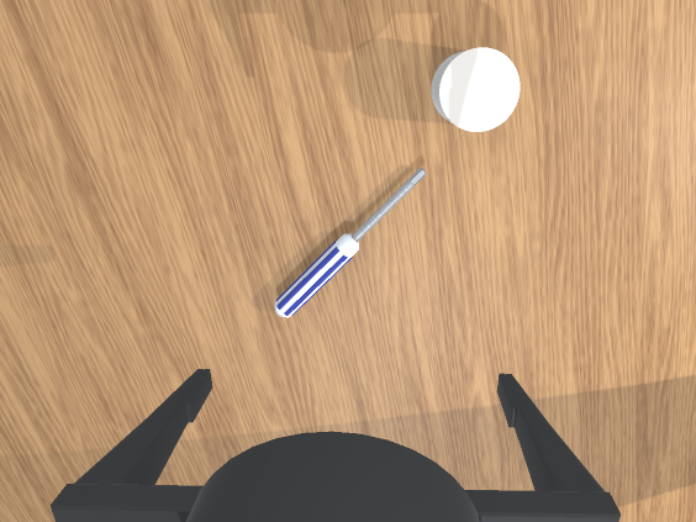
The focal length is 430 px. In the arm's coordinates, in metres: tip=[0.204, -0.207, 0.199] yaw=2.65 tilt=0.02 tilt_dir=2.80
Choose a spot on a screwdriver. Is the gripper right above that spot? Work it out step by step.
Screwdriver: pixel (335, 257)
Where the gripper would land: (365, 237)
Gap right in the picture ~ -0.018 m
Gap up in the picture ~ -0.009 m
Picture right, in the arm's axes = (cos(yaw), sin(yaw)) = (cos(2.65), sin(2.65)) = (-0.882, 0.472)
Picture up, in the arm's axes = (-sin(yaw), cos(yaw)) = (-0.472, -0.882)
Move = gap right * picture right + gap up * picture up = -0.018 * (-0.882, 0.472) + (-0.009) * (-0.472, -0.882) = (0.020, -0.001) m
New position = tip + move = (0.204, -0.207) + (0.020, -0.001) = (0.224, -0.208) m
Distance to move = sqrt(0.020**2 + (-0.001)**2) = 0.02002 m
Lined up (within 0.02 m)? 0.02002 >= 0.02, so no
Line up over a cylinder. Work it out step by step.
Cylinder: pixel (476, 89)
Where the gripper would land: (365, 237)
Gap right in the picture ~ 0.054 m
Gap up in the picture ~ 0.089 m
Picture right, in the arm's axes = (cos(yaw), sin(yaw)) = (cos(2.65), sin(2.65)) = (-0.882, 0.472)
Picture up, in the arm's axes = (-sin(yaw), cos(yaw)) = (-0.472, -0.882)
Move = gap right * picture right + gap up * picture up = 0.054 * (-0.882, 0.472) + 0.089 * (-0.472, -0.882) = (-0.090, -0.053) m
New position = tip + move = (0.204, -0.207) + (-0.090, -0.053) = (0.114, -0.260) m
Distance to move = sqrt((-0.090)**2 + (-0.053)**2) = 0.104 m
Lined up already (within 0.02 m)? 0.104 >= 0.02, so no
